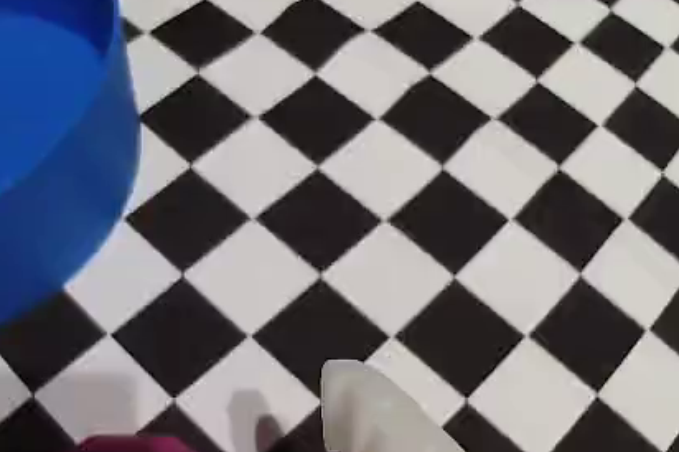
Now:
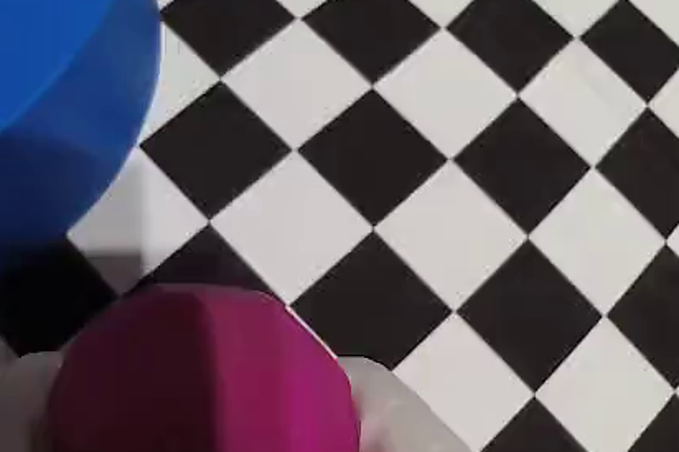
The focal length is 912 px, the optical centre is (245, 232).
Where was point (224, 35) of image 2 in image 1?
[194, 132]
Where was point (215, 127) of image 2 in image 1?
[187, 203]
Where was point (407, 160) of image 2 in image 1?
[348, 223]
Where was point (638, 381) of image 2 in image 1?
[562, 387]
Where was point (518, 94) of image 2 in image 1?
[442, 167]
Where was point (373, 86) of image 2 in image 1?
[318, 167]
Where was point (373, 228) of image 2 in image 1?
[320, 275]
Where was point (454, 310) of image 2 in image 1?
[391, 336]
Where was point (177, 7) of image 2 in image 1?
[154, 112]
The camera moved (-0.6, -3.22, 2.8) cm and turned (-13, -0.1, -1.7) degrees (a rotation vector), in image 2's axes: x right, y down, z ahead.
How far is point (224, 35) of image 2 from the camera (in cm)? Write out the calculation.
Match in image 1: (194, 132)
Lens distortion: small
Without the rotation = (194, 132) rotated by (13, 0.1, 1.7) degrees = (199, -88)
Disparity in y = -88 − 35 = -123 px
Pixels from centre = -88 − 232 = -320 px
Depth = (focal length × move down − pixels from centre × move ahead) / disparity = (912 × (-3.22) − (-320) × 2.8) / (-123) = (-2936.64 − (-896)) / (-123) = -2040.64 / (-123) = 16.6 cm
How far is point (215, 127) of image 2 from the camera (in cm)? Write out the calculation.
Match in image 1: (187, 203)
Lens distortion: small
Without the rotation = (187, 203) rotated by (13, 0.1, 1.7) degrees = (191, -11)
Disparity in y = -11 − 127 = -138 px
Pixels from centre = -11 − 232 = -243 px
Depth = (focal length × move down − pixels from centre × move ahead) / disparity = (912 × (-3.22) − (-243) × 2.8) / (-138) = (-2936.64 − (-680.4)) / (-138) = -2256.24 / (-138) = 16.3 cm
